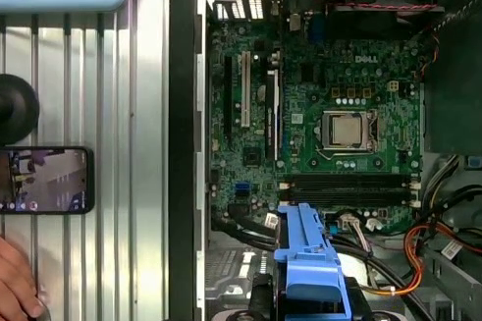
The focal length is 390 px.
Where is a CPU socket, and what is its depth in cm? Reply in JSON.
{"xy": [347, 131], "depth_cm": 44.6}
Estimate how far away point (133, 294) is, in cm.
46.4
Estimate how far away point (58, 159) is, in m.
0.451
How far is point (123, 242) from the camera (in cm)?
46.3
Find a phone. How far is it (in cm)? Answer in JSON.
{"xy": [13, 180], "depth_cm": 45.0}
